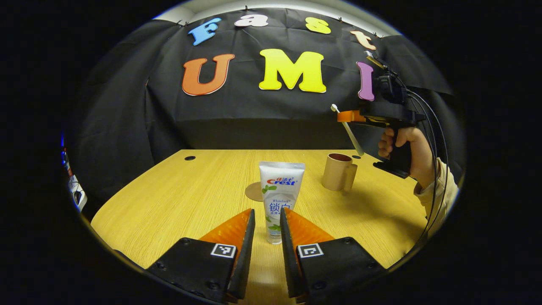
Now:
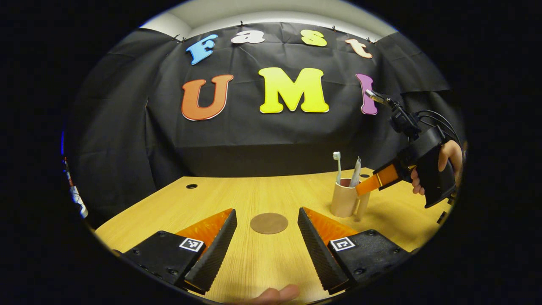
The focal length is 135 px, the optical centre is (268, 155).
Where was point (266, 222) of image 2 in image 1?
[260, 190]
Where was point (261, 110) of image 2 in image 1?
[260, 86]
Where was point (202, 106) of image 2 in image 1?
[202, 83]
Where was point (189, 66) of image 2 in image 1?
[191, 46]
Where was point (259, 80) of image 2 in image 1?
[260, 59]
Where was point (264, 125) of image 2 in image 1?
[262, 100]
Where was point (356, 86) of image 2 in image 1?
[356, 72]
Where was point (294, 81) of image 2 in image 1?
[294, 62]
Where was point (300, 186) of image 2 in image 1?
[292, 159]
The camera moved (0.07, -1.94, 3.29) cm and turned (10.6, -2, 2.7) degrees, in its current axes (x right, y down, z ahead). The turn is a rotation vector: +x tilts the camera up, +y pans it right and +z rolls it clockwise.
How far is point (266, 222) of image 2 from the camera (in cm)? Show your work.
Same point in image 1: (260, 190)
Lens distortion: too large to triangulate
Depth by eye ~ 28.6 cm
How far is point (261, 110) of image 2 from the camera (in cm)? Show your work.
Same point in image 1: (260, 86)
Lens distortion: too large to triangulate
Depth by eye ~ 59.5 cm
